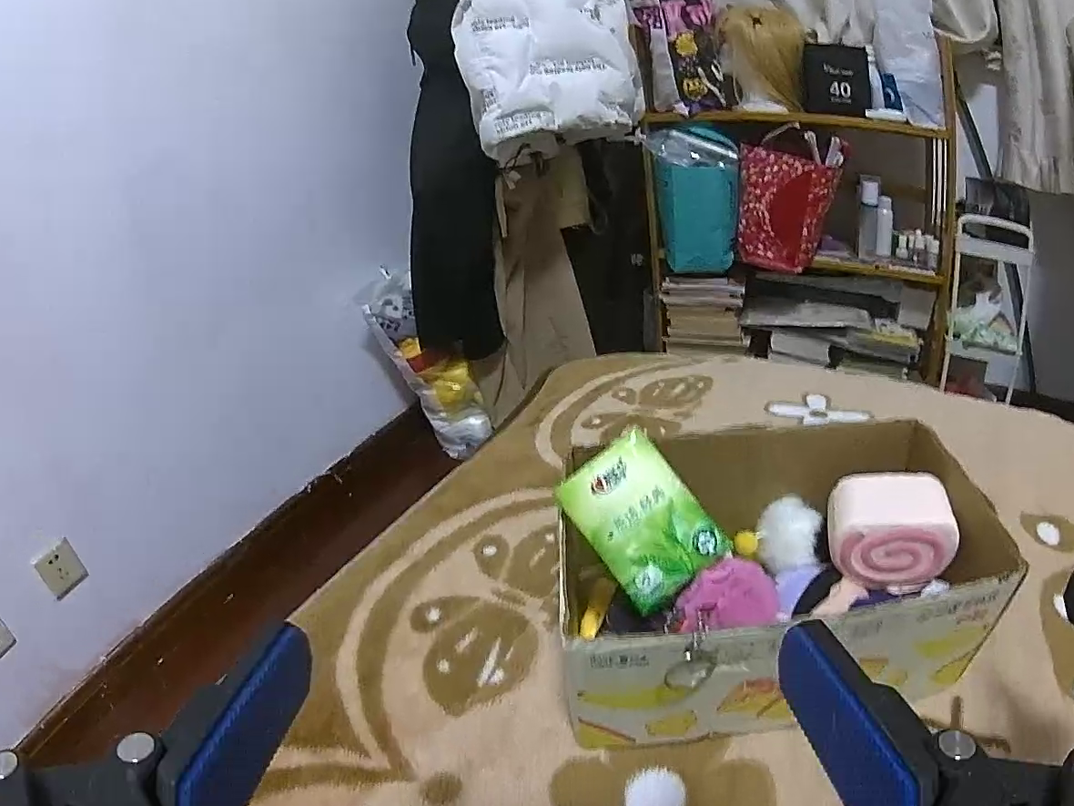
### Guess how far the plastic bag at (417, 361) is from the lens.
122.8 cm

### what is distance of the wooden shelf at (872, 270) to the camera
101.1 cm

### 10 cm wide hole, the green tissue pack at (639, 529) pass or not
Yes

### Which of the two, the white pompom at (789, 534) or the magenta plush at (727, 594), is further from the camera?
The white pompom

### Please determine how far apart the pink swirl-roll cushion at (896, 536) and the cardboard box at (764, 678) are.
11.3 cm

